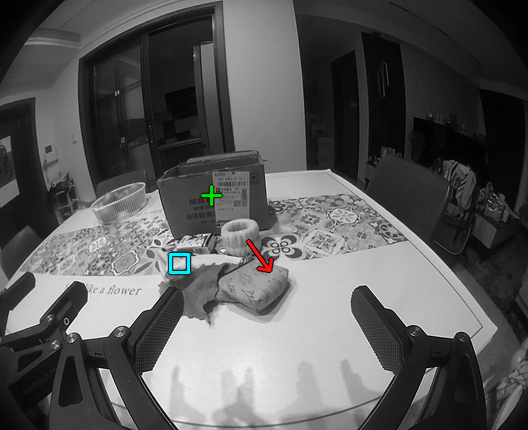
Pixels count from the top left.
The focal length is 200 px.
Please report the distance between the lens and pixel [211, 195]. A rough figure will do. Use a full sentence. Relative to the camera, pixel [211, 195] sits at a depth of 41 centimeters.
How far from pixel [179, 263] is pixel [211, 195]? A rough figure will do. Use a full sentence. The Euclidean distance from pixel [211, 195] to pixel [179, 263] measures 16 centimeters.
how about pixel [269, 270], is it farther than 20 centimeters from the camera yep
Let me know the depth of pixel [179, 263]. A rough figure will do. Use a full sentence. In this image, the depth of pixel [179, 263] is roughly 31 centimeters.
